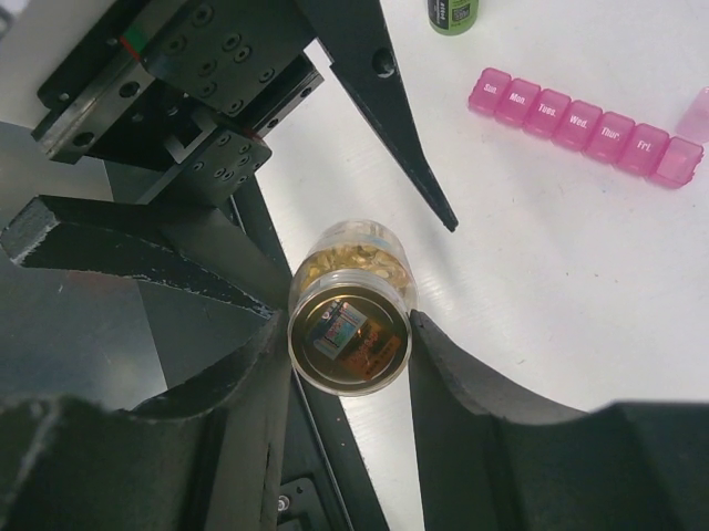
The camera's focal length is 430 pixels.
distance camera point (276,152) approximately 46.1 cm
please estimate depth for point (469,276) approximately 40.3 cm
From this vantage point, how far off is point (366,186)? approximately 43.5 cm
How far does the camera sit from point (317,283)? approximately 14.3 cm
